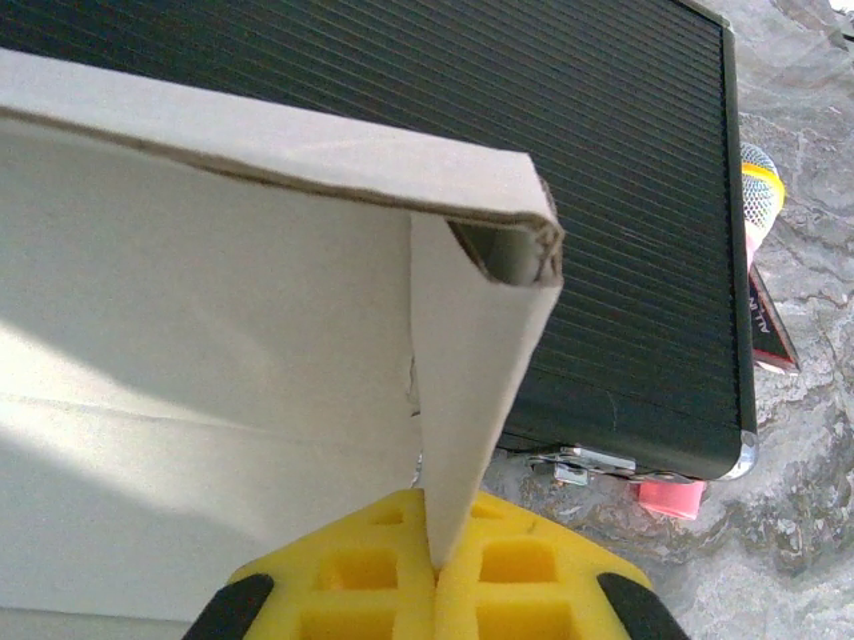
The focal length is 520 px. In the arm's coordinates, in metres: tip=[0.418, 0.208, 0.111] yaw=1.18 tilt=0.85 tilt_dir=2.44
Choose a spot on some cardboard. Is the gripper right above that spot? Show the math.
Cardboard: pixel (264, 300)
Where the gripper would land: (394, 517)
Gap right in the picture: about -0.032 m
Gap up in the picture: about 0.047 m
Picture right, in the arm's axes = (cos(yaw), sin(yaw)) = (cos(1.18), sin(1.18)) = (0.381, 0.925)
Picture up, in the arm's axes = (-sin(yaw), cos(yaw)) = (-0.925, 0.381)
Move = gap right * picture right + gap up * picture up = -0.032 * (0.381, 0.925) + 0.047 * (-0.925, 0.381) = (-0.056, -0.012) m
Target = tip + move = (0.418, 0.208) + (-0.056, -0.012) = (0.362, 0.196) m
Length of the move = sqrt((-0.056)^2 + (-0.012)^2) = 0.057 m
Lined up (within 0.02 m)? 0.057 >= 0.02, so no
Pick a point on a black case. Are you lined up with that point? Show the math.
Black case: pixel (611, 90)
Where the gripper would land: (394, 517)
Gap right in the picture: about 0.080 m
Gap up in the picture: about 0.144 m
Picture right, in the arm's axes = (cos(yaw), sin(yaw)) = (cos(1.18), sin(1.18)) = (0.381, 0.925)
Picture up, in the arm's axes = (-sin(yaw), cos(yaw)) = (-0.925, 0.381)
Move = gap right * picture right + gap up * picture up = 0.080 * (0.381, 0.925) + 0.144 * (-0.925, 0.381) = (-0.103, 0.129) m
Target = tip + move = (0.418, 0.208) + (-0.103, 0.129) = (0.315, 0.337) m
Length of the move = sqrt((-0.103)^2 + 0.129^2) = 0.165 m
Lined up (within 0.02 m)? 0.165 >= 0.02, so no
